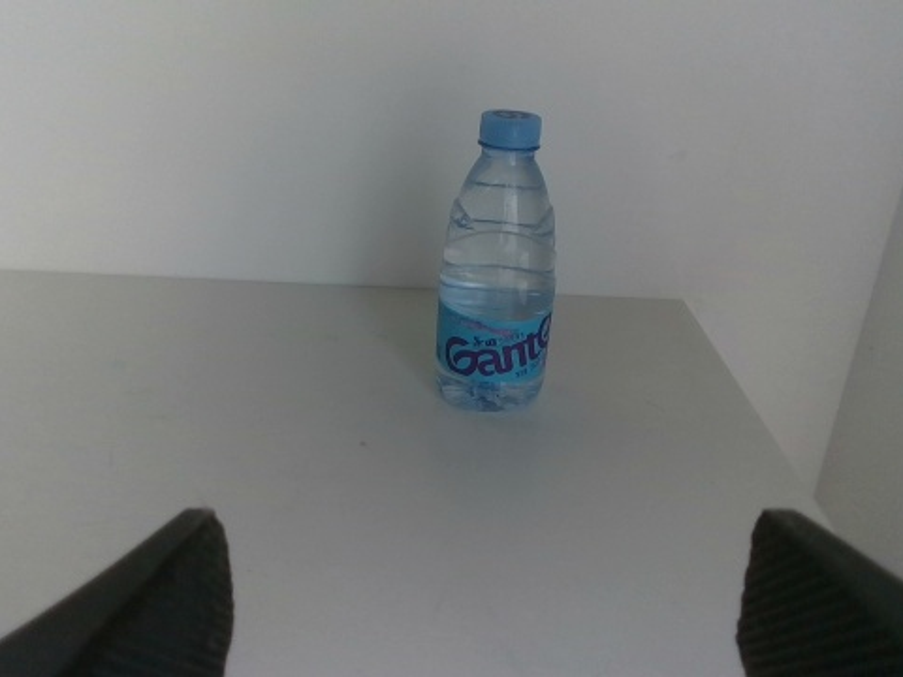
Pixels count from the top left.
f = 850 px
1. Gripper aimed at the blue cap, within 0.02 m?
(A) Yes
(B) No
(B)
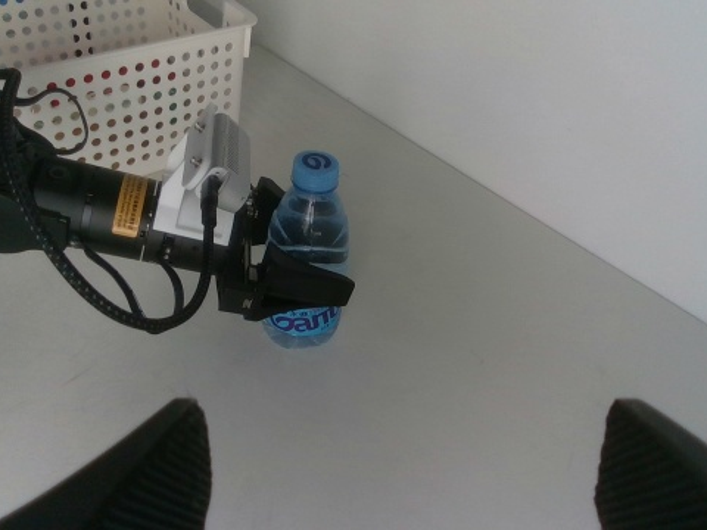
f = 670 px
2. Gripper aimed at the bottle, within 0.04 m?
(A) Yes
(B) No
(B)
